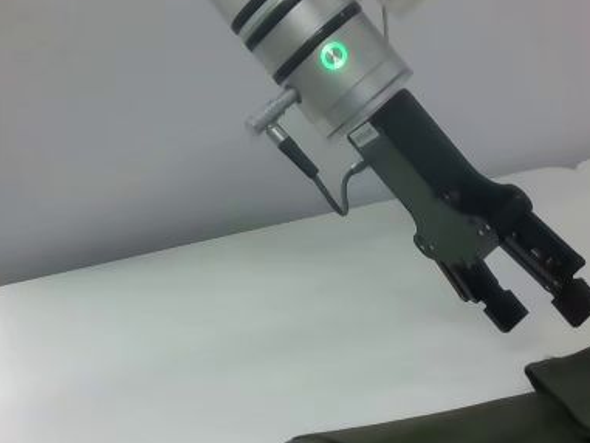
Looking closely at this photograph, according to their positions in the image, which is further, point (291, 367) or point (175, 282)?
point (175, 282)

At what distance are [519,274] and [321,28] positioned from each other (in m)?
0.279

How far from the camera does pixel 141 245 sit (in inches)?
34.56

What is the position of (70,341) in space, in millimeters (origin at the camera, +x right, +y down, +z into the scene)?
(-172, 92, 705)

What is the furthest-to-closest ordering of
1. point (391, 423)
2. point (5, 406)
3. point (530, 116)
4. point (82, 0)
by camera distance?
point (530, 116), point (82, 0), point (5, 406), point (391, 423)

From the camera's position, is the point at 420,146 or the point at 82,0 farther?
the point at 82,0

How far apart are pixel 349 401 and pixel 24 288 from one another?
36.6 cm

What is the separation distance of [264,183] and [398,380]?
1.100 feet

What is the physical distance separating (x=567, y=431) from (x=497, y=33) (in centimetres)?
46.9

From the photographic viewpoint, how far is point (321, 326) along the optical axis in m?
0.674

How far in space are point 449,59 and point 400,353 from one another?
353 mm

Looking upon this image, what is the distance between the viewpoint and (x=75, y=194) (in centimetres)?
84.5

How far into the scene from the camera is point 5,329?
2.433 ft

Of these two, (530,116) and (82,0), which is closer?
(82,0)

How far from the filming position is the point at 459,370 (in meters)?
0.593

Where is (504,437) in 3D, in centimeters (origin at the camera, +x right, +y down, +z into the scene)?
(11.1, 11.5, 50.5)

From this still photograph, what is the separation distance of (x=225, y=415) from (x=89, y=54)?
371mm

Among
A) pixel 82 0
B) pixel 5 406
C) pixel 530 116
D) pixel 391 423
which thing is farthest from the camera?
pixel 530 116

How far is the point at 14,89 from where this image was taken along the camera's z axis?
2.620ft

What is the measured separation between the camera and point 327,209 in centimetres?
90.8

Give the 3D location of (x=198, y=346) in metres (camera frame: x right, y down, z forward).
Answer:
(-0.069, 0.090, 0.670)

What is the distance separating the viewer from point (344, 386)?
1.948 feet

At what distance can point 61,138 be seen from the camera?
2.702 ft
